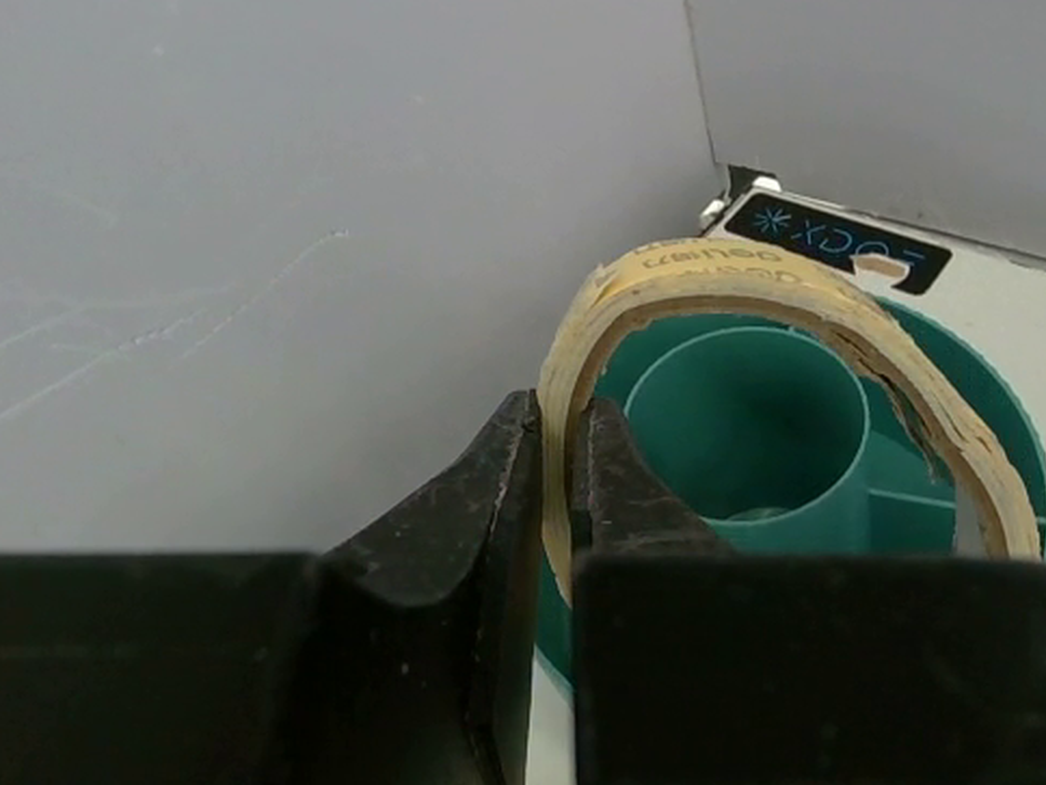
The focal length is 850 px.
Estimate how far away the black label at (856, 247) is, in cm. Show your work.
Actual size ≈ 10.8 cm
Opposite edges: (739, 208), (936, 274)
Apparent size = √((936 − 739)² + (274 − 208)²) = 208 px
Distance from the camera = focal length × actual size / apparent size = 850 × 10.8 / 208 = 44.1 cm
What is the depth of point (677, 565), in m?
0.035
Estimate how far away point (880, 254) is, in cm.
40.8
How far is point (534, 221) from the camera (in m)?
0.408
